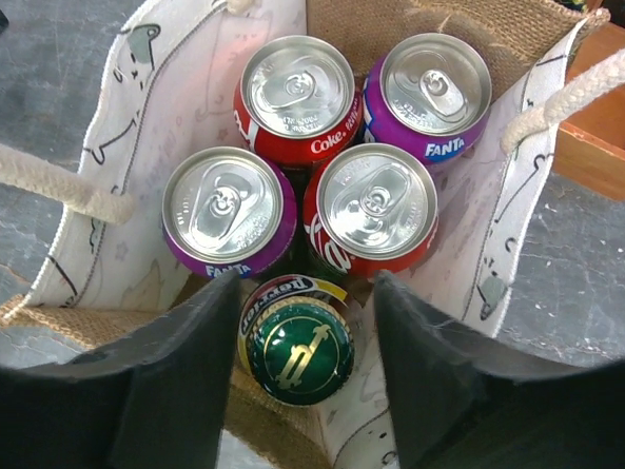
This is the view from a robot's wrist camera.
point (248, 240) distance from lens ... 17.8 centimetres
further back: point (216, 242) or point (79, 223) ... point (216, 242)
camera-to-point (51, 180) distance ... 12.5 centimetres
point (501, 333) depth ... 28.6 centimetres
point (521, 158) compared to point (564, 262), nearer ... point (521, 158)
